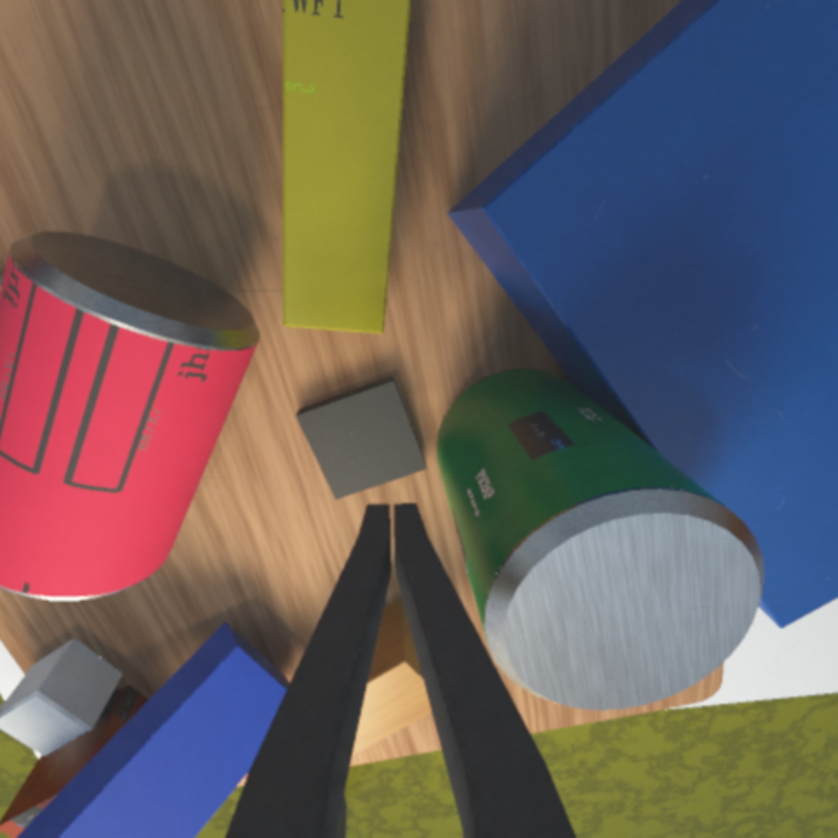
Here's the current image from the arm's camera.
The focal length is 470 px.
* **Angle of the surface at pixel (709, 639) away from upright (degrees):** 90
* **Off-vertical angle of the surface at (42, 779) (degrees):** 0
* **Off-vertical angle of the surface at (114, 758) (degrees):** 0
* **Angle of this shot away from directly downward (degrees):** 23
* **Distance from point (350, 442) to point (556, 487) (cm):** 11
